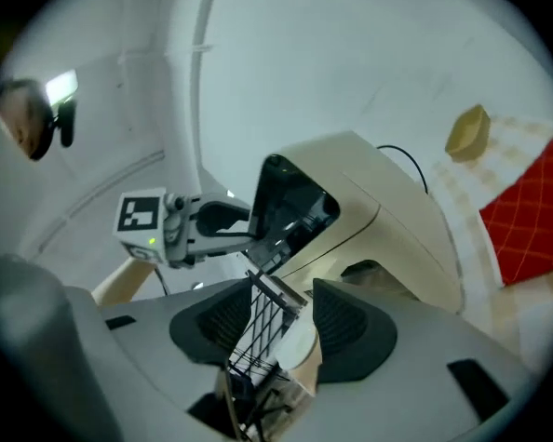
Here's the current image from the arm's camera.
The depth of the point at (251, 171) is 34.5 inches.
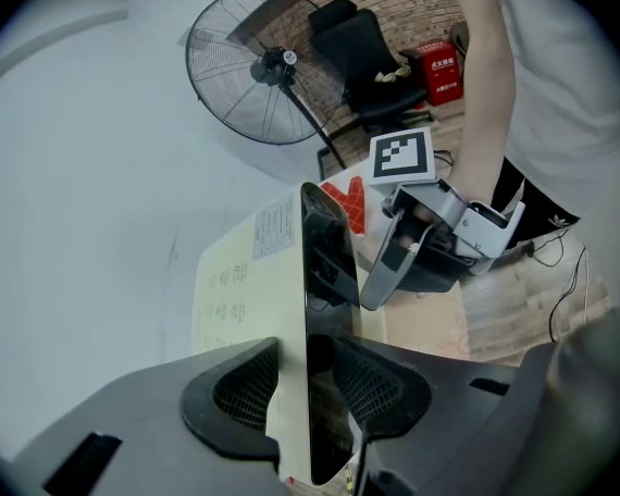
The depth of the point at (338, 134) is 57.1 inches.
